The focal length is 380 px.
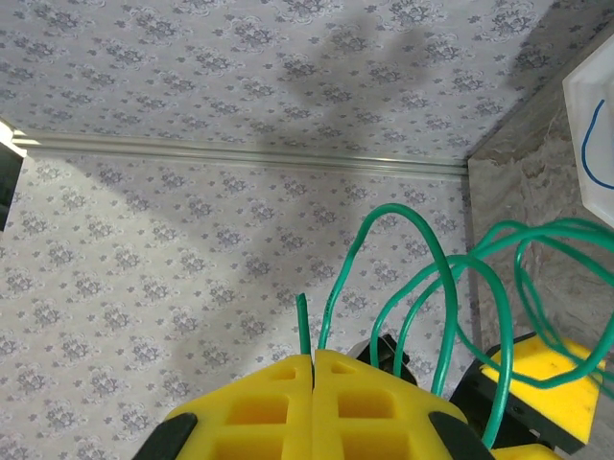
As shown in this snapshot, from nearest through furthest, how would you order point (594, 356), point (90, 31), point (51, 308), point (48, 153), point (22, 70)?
point (594, 356), point (90, 31), point (22, 70), point (51, 308), point (48, 153)

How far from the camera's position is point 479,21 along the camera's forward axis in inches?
18.27

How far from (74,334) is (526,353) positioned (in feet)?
2.50

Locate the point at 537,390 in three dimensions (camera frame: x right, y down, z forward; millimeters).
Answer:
(124, 87, 201)

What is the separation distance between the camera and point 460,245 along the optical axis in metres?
0.79

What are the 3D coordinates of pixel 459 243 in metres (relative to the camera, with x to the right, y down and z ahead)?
(0.320, 0.029, 0.794)

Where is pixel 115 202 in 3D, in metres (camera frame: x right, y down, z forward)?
(-0.401, -0.058, 0.776)

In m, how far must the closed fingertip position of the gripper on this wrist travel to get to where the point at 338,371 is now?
0.01

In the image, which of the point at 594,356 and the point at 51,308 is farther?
the point at 51,308

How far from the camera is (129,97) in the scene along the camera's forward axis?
653mm

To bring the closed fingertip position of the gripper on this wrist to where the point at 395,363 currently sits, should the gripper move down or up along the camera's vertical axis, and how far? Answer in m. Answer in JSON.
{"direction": "down", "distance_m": 0.047}

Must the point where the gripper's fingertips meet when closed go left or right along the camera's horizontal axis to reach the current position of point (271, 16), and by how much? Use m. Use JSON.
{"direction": "left", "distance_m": 0.048}

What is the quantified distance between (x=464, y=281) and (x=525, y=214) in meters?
0.24

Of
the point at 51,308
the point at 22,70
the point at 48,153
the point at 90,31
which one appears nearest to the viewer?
the point at 90,31

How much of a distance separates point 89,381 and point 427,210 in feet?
2.44

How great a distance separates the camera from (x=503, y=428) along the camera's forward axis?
0.22 m

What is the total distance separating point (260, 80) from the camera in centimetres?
59.5

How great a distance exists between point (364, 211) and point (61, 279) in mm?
623

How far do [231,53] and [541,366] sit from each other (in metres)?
0.53

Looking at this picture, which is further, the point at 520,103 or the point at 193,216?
the point at 193,216

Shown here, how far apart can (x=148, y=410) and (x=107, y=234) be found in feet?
1.15

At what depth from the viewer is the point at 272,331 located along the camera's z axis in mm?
720

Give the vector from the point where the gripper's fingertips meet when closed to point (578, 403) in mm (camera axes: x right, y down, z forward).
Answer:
(138, 54, 97)

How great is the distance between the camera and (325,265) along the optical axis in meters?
0.76

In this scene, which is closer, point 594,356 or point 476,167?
point 594,356

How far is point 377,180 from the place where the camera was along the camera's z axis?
2.679ft

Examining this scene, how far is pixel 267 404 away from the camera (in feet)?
0.23
